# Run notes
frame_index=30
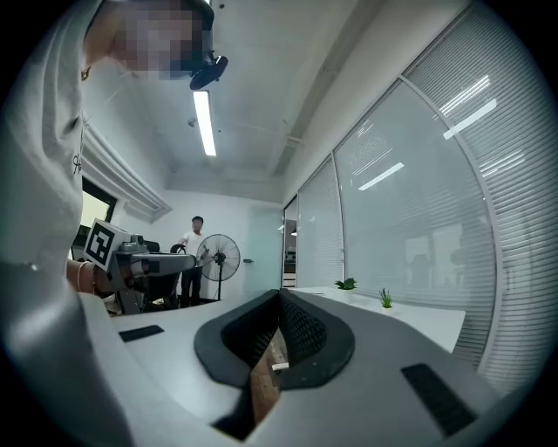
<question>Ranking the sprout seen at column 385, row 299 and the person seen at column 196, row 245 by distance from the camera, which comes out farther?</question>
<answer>The person</answer>
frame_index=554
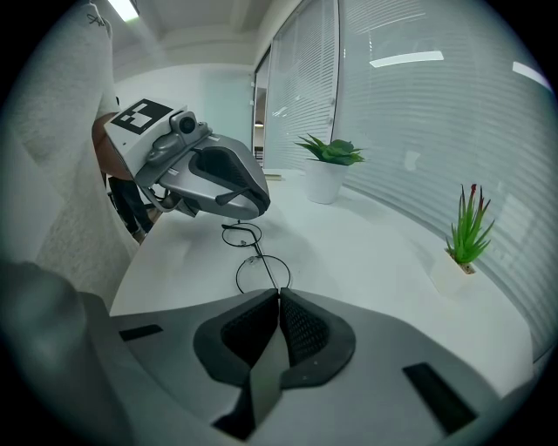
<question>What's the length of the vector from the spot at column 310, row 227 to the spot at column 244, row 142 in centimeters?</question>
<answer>244 cm</answer>
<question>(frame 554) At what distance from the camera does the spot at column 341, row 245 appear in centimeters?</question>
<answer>18 cm</answer>
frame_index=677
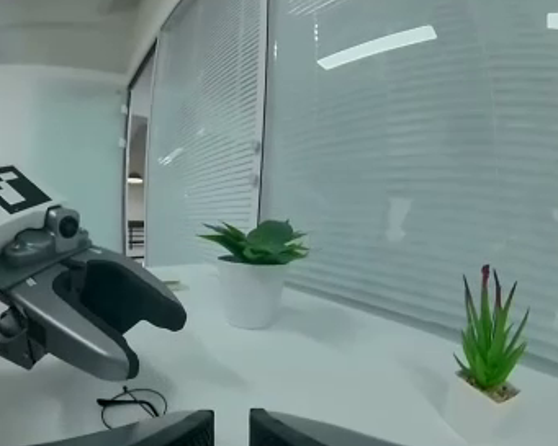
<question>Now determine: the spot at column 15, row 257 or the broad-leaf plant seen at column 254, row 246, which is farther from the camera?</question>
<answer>The broad-leaf plant seen at column 254, row 246</answer>
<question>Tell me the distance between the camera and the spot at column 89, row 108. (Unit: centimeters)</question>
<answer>194 cm</answer>
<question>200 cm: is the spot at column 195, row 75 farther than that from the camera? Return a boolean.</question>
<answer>False</answer>
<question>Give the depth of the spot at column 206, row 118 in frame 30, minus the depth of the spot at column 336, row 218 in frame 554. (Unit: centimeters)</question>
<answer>116 cm</answer>
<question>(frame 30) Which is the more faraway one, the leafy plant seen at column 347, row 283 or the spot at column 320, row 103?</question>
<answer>The spot at column 320, row 103</answer>
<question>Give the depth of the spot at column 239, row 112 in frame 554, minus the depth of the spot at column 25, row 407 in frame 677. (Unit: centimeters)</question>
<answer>167 cm</answer>
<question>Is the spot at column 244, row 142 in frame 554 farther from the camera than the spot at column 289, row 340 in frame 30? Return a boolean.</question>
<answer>True</answer>
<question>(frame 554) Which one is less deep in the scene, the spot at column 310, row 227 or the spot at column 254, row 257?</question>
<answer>The spot at column 254, row 257</answer>
